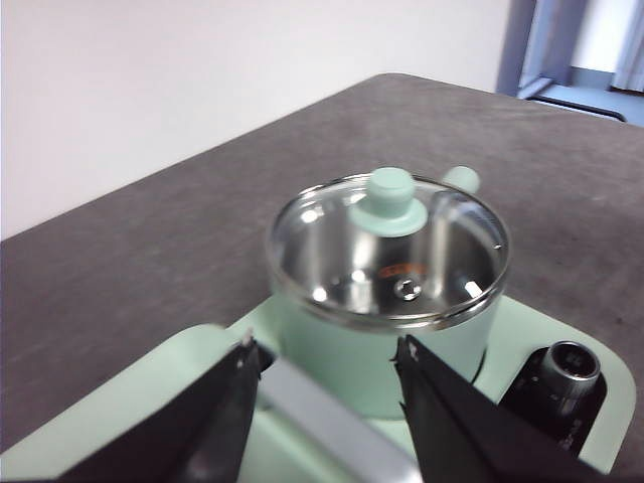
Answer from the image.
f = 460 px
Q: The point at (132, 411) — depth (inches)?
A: 10.7 inches.
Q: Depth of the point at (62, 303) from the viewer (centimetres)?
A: 47.7 centimetres.
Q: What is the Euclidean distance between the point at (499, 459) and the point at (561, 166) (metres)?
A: 0.671 metres.
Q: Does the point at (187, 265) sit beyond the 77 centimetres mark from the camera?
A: No.
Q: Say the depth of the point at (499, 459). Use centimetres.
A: 6.9 centimetres.
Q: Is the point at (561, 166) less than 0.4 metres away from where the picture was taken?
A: No.
